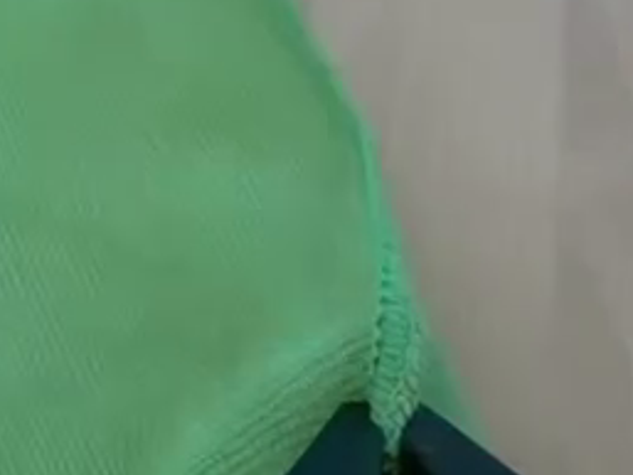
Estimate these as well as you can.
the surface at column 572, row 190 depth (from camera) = 14.4 cm
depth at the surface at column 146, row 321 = 13.6 cm
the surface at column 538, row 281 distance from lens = 14.0 cm
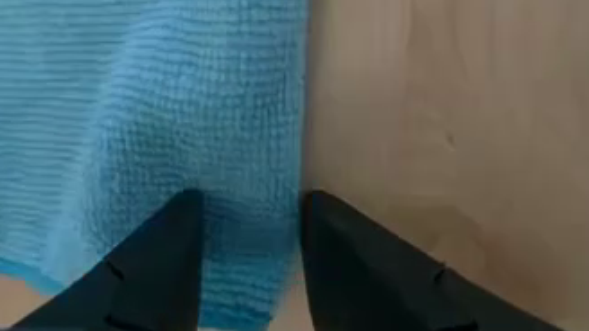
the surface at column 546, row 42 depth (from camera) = 9.7 cm
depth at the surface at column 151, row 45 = 10.9 cm
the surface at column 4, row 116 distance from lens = 12.1 cm
